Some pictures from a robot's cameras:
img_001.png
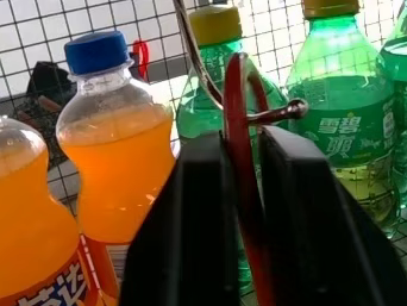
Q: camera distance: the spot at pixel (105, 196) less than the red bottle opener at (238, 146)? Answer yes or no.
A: no
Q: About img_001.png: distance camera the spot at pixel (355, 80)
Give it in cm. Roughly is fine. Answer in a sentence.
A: The depth of the spot at pixel (355, 80) is 25 centimetres.
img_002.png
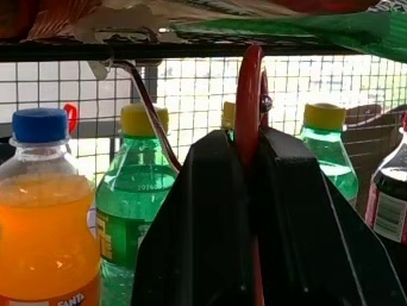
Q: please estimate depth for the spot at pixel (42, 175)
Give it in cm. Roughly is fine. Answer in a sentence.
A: The camera's distance to the spot at pixel (42, 175) comes out to 25 centimetres.
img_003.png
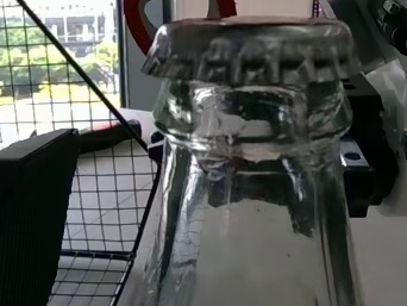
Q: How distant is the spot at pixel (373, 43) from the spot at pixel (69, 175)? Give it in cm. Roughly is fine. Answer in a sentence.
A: A string stretched from the spot at pixel (69, 175) to the spot at pixel (373, 43) would measure 13 centimetres.
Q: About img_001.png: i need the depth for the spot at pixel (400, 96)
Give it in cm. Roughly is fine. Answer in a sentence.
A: From where the picture was taken, the spot at pixel (400, 96) is about 28 centimetres away.
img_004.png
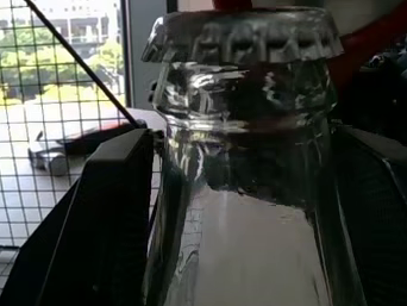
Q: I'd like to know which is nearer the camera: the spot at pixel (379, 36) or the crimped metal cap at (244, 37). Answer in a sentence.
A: Between the spot at pixel (379, 36) and the crimped metal cap at (244, 37), the one more in the foreground is the crimped metal cap at (244, 37).
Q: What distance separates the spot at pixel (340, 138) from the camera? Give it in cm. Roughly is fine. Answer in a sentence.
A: The distance between the lens and the spot at pixel (340, 138) is 9 centimetres.
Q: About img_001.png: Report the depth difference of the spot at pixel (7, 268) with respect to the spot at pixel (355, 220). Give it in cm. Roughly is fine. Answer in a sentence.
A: With the spot at pixel (355, 220) set to zero depth, the spot at pixel (7, 268) sits at 14 centimetres.
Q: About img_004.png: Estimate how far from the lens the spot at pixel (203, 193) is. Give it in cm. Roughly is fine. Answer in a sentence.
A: The distance from the camera to the spot at pixel (203, 193) is 8 centimetres.
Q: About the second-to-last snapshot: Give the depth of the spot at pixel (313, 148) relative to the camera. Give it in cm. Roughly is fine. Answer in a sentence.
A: The depth of the spot at pixel (313, 148) is 9 centimetres.
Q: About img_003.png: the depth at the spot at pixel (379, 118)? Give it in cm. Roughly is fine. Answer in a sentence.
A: Looking through the camera, the spot at pixel (379, 118) is about 18 centimetres away.
